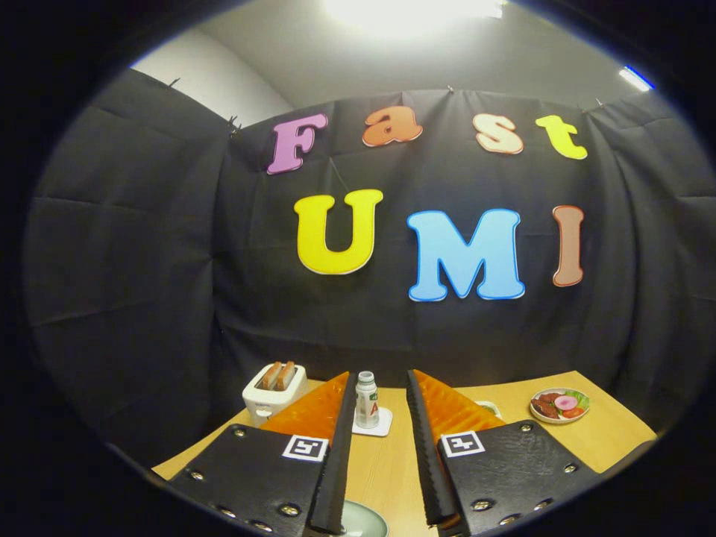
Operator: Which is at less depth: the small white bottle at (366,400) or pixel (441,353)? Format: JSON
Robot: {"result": "small white bottle at (366,400)"}
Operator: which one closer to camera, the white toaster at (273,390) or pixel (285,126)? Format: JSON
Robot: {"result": "white toaster at (273,390)"}
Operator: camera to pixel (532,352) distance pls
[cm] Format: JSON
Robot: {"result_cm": 64.2}
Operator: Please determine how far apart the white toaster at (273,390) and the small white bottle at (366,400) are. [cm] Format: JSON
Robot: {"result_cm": 22.1}
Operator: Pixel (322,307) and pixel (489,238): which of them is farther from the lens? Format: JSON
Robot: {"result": "pixel (322,307)"}
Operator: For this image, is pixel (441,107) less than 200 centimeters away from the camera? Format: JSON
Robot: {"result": true}
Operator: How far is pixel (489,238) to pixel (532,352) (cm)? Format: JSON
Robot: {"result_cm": 48.5}
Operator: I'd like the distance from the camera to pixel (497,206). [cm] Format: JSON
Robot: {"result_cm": 69.2}
